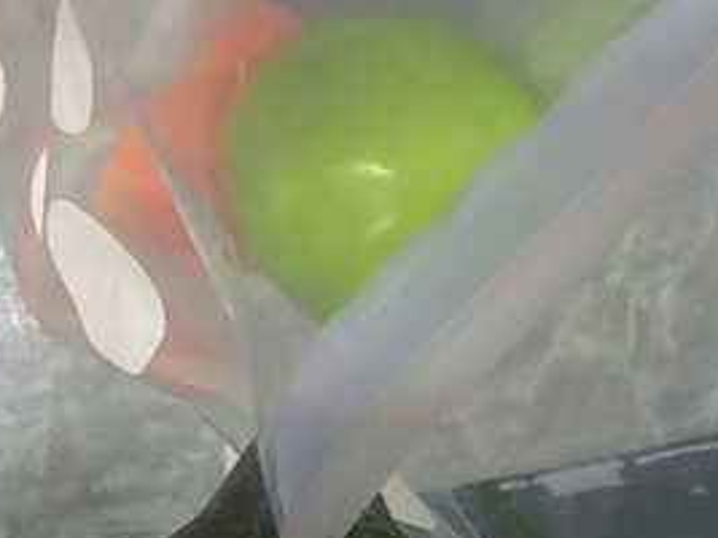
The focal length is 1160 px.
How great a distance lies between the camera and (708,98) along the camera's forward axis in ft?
0.232

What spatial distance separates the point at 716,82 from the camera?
0.230 ft

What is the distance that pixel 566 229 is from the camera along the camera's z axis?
7.7cm

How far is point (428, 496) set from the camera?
0.441 metres

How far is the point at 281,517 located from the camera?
0.106m
